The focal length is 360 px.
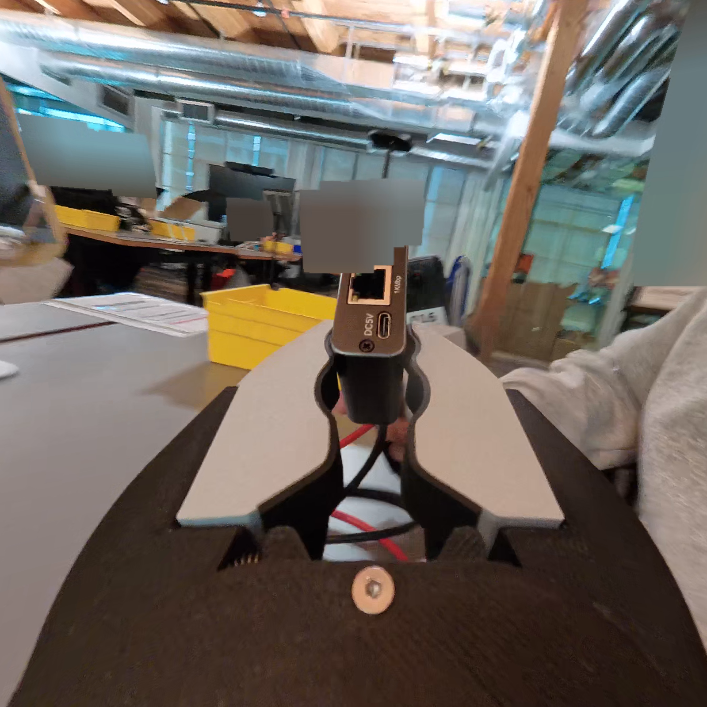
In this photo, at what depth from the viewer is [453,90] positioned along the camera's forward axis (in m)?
3.92

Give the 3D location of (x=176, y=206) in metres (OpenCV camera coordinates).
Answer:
(-1.221, -1.028, 2.574)

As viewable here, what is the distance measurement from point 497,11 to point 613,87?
118.0 cm

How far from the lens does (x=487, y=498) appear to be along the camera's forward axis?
2.55 inches

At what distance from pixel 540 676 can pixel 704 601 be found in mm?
248

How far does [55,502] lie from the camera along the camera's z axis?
260 millimetres

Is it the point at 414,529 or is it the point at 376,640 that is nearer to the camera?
the point at 376,640

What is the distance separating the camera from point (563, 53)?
7.562 feet

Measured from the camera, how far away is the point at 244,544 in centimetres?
6.4

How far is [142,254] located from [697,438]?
2895 millimetres

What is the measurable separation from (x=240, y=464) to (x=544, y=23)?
3.97 meters

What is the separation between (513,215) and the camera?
265.1 centimetres

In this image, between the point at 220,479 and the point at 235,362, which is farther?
the point at 235,362

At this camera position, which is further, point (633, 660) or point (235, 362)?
point (235, 362)

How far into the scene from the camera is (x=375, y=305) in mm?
107

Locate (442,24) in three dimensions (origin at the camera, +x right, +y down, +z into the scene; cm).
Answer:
(90.8, -330.6, 346.3)

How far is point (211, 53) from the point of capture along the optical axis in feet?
14.68

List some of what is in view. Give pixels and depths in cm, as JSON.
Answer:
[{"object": "yellow bin", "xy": [248, 327], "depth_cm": 51.6}, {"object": "grey sleeve", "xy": [598, 391], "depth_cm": 33.5}, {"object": "switch", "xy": [370, 322], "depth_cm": 10.4}, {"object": "grey table", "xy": [69, 429], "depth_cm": 34.0}]
